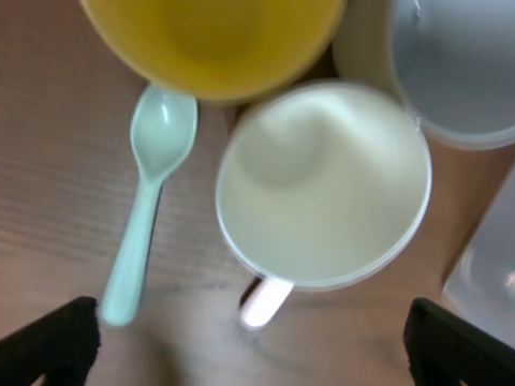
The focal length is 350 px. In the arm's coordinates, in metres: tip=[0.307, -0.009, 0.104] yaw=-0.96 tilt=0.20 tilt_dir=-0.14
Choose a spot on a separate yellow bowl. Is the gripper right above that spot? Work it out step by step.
Separate yellow bowl: at (219, 49)
Going straight down, the gripper lands at: (232, 259)
Gap right in the image ≈ 0.001 m
Gap up in the image ≈ 0.076 m
Image right, in the arm's axes = (cos(yaw), sin(yaw)) = (cos(-0.96), sin(-0.96)) = (0.574, -0.819)
Image up, in the arm's axes = (-sin(yaw), cos(yaw)) = (0.819, 0.574)
Move = gap right · image right + gap up · image up = 0.001 · (0.574, -0.819) + 0.076 · (0.819, 0.574) = (0.063, 0.043) m
New position = tip + move = (0.307, -0.009) + (0.063, 0.043) = (0.370, 0.034) m
Length of the move = √(0.063² + 0.043²) = 0.076 m
Lined up (within 0.02 m)? 0.076 ≥ 0.02, so no
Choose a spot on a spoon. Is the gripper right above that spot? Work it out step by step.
Spoon: at (164, 119)
Going straight down, the gripper lands at: (232, 259)
Gap right in the image ≈ -0.028 m
Gap up in the image ≈ 0.042 m
Image right, in the arm's axes = (cos(yaw), sin(yaw)) = (cos(-0.96), sin(-0.96)) = (0.574, -0.819)
Image up, in the arm's axes = (-sin(yaw), cos(yaw)) = (0.819, 0.574)
Move = gap right · image right + gap up · image up = -0.028 · (0.574, -0.819) + 0.042 · (0.819, 0.574) = (0.018, 0.047) m
New position = tip + move = (0.307, -0.009) + (0.018, 0.047) = (0.325, 0.038) m
Length of the move = √(0.018² + 0.047²) = 0.050 m
Lined up (within 0.02 m)? 0.050 ≥ 0.02, so no
